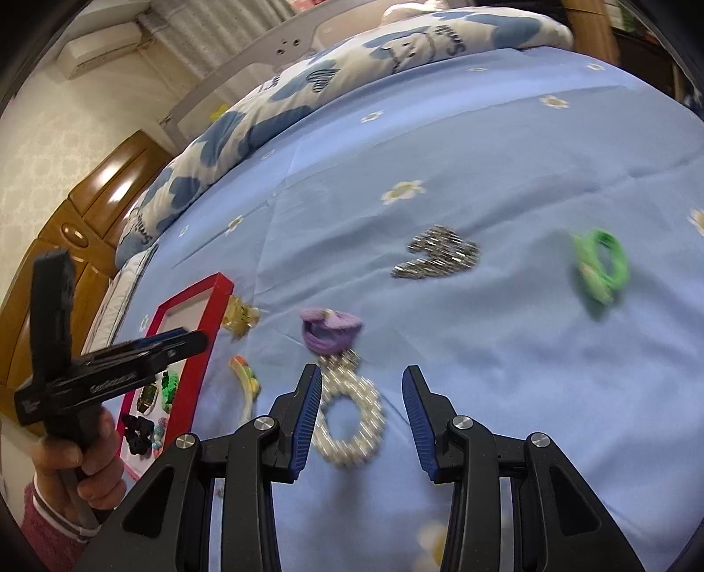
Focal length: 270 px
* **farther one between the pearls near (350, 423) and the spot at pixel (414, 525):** The pearls near (350, 423).
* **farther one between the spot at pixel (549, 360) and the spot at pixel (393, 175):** The spot at pixel (393, 175).
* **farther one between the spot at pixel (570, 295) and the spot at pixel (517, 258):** The spot at pixel (517, 258).
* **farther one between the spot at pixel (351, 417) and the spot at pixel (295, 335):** The spot at pixel (295, 335).
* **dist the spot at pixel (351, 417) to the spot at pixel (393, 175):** 0.26 m.
